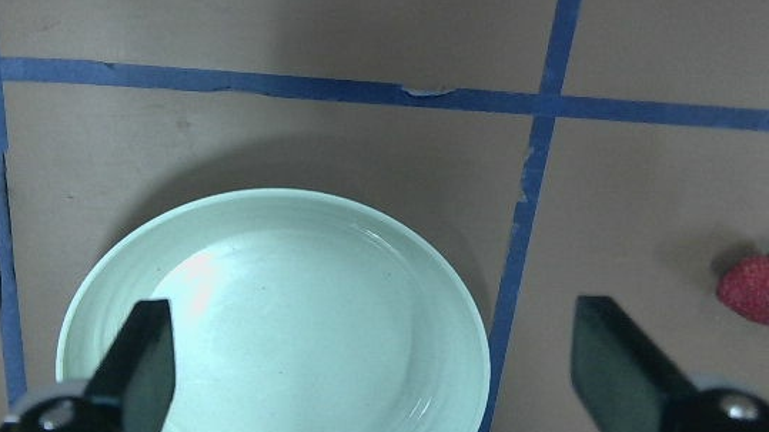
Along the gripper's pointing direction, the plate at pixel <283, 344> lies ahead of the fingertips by 14 cm.
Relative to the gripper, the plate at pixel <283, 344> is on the left.
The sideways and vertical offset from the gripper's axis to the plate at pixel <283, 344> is 3 cm to the left and 8 cm down.
